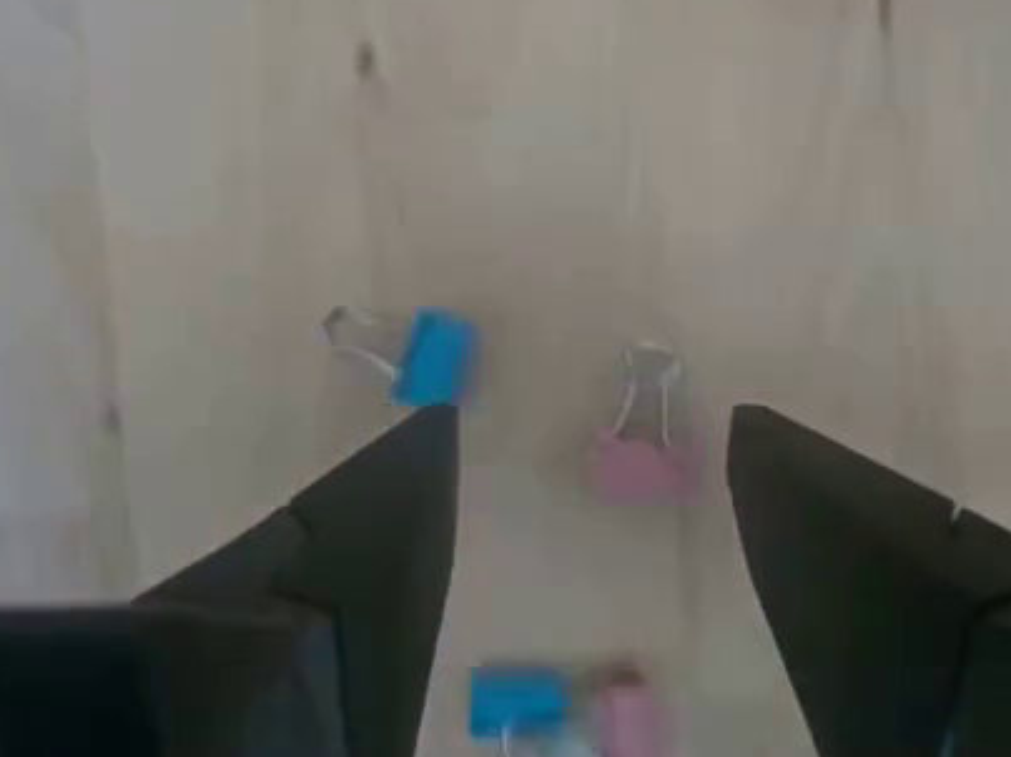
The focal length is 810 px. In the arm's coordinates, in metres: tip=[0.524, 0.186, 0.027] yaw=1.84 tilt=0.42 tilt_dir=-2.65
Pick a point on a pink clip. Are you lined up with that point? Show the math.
Pink clip: pixel (638, 462)
Going straight down, the gripper lands at: (610, 439)
Error right in the image ~ 0.005 m
Error up in the image ~ -0.004 m
Image right, in the arm's axes = (cos(yaw), sin(yaw)) = (cos(1.84), sin(1.84)) = (-0.266, 0.964)
Image up, in the arm's axes = (-sin(yaw), cos(yaw)) = (-0.964, -0.266)
Move = error right * image right + error up * image up = 0.005 * (-0.266, 0.964) + (-0.004) * (-0.964, -0.266) = (0.003, 0.006) m
New position = tip + move = (0.524, 0.186) + (0.003, 0.006) = (0.527, 0.192) m
Length of the move = sqrt(0.003**2 + 0.006**2) = 0.007 m
Lined up (within 0.02 m)? 0.007 < 0.02, so yes
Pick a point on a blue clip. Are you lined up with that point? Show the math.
Blue clip: pixel (432, 354)
Going straight down, the gripper lands at: (610, 439)
Error right in the image ~ -0.028 m
Error up in the image ~ 0.014 m
Image right, in the arm's axes = (cos(yaw), sin(yaw)) = (cos(1.84), sin(1.84)) = (-0.266, 0.964)
Image up, in the arm's axes = (-sin(yaw), cos(yaw)) = (-0.964, -0.266)
Move = error right * image right + error up * image up = -0.028 * (-0.266, 0.964) + 0.014 * (-0.964, -0.266) = (-0.006, -0.031) m
New position = tip + move = (0.524, 0.186) + (-0.006, -0.031) = (0.518, 0.155) m
Length of the move = sqrt((-0.006)**2 + (-0.031)**2) = 0.032 m
Lined up (within 0.02 m)? 0.032 >= 0.02, so no
